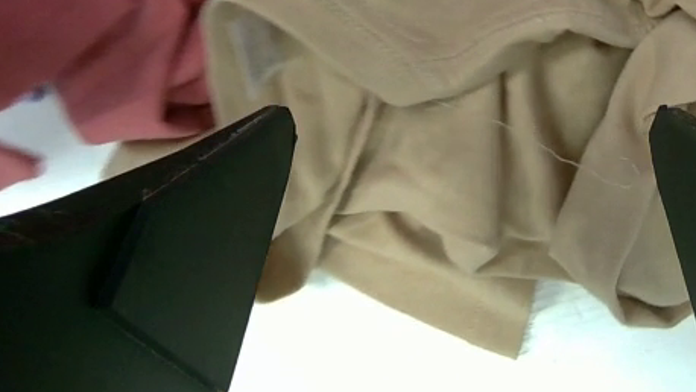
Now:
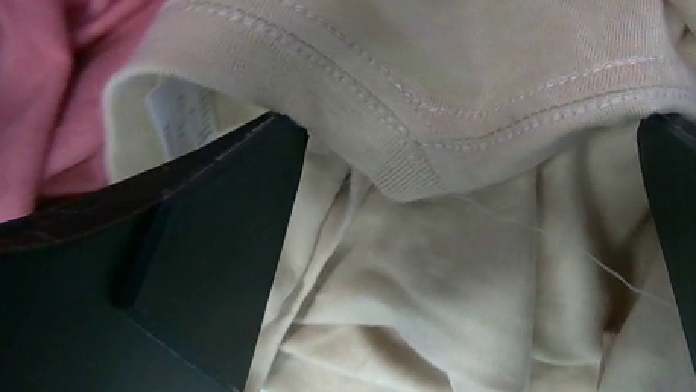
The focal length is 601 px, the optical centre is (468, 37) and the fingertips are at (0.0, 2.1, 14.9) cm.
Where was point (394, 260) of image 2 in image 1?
[403, 154]
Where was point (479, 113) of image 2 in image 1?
[450, 40]
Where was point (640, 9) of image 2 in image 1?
out of view
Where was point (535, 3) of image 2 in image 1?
out of view
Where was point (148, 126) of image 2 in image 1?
[236, 49]
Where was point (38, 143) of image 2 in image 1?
[165, 66]
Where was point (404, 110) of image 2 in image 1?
[397, 41]
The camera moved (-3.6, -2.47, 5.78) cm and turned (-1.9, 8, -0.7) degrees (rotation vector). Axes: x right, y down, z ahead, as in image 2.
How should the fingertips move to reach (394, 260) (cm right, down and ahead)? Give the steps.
Match in image 1: (403, 154)
Lens distortion: small
Corrected for the turn = (403, 154) rotated by (1.9, -8, 0.7) degrees = (316, 135)
Shift in y = 135 - 260 = -125 px
Pixels from centre = 135 - 37 = 98 px
Depth = (focal length × move down - pixels from centre × move ahead) / shift = (601 × (-2.47) - 98 × 5.78) / (-125) = (-1484.47 - 566.44) / (-125) = -2050.91 / (-125) = 16.4 cm
Right of the camera = (x - centre x) × depth / focal length = (394 - 468) × 16.4 / 601 = -2.0 cm
Down from the camera = (y - centre y) × depth / focal length = (260 - 37) × 16.4 / 601 = 6.1 cm
Offset = (right, down, depth) - fingertips = (-2.0, 6.1, 16.4) - (0.0, 2.1, 14.9) = (-2.0, 4.0, 1.5) cm
Between the fingers? no
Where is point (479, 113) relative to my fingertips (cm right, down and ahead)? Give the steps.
Match in image 1: (450, 40)
Lens distortion: small
Corrected for the turn = (450, 40) rotated by (1.9, -8, 0.7) degrees = (365, 19)
Shift in x = 365 - 479 = -114 px
Pixels from centre = 365 - 468 = -103 px
Depth = (focal length × move right - pixels from centre × move ahead) / shift = (601 × (-3.6) - (-103) × 5.78) / (-114) = (-2163.6 - (-595.34)) / (-114) = -1568.26 / (-114) = 13.8 cm
Right of the camera = (x - centre x) × depth / focal length = (479 - 468) × 13.8 / 601 = 0.3 cm
Down from the camera = (y - centre y) × depth / focal length = (113 - 37) × 13.8 / 601 = 1.7 cm
Offset = (right, down, depth) - fingertips = (0.3, 1.7, 13.8) - (0.0, 2.1, 14.9) = (0.3, -0.4, -1.1) cm
Between the fingers? maybe
